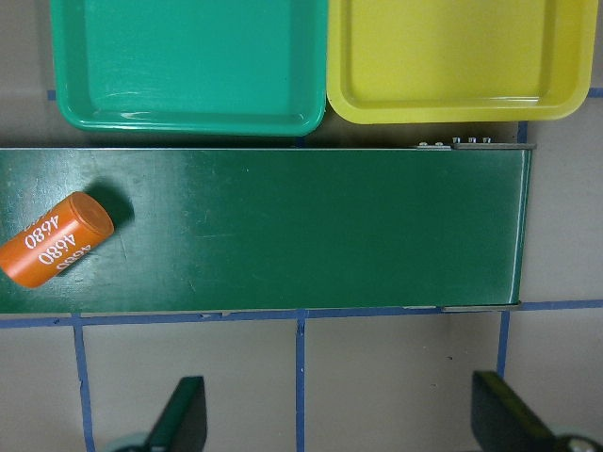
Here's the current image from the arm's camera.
measured fingertip distance to the orange cylinder at <66, 233> - 29 centimetres.
